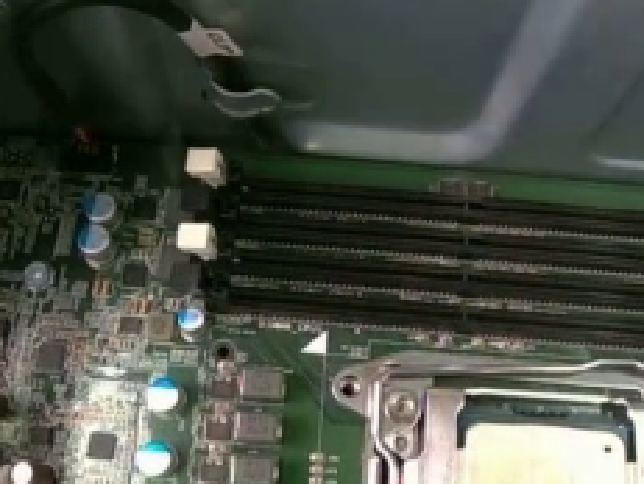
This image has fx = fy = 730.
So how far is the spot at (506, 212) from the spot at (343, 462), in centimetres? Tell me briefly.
About 7.9 centimetres, straight-line.
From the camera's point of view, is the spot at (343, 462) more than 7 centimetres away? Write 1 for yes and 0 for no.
1
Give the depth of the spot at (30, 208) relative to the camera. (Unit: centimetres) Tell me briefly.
About 19.3 centimetres.
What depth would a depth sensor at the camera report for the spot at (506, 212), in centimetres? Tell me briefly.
19.6 centimetres from the camera.
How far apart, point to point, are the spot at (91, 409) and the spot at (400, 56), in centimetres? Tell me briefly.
Around 11.1 centimetres.
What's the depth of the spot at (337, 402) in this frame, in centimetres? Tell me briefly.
Estimated at 17.8 centimetres.
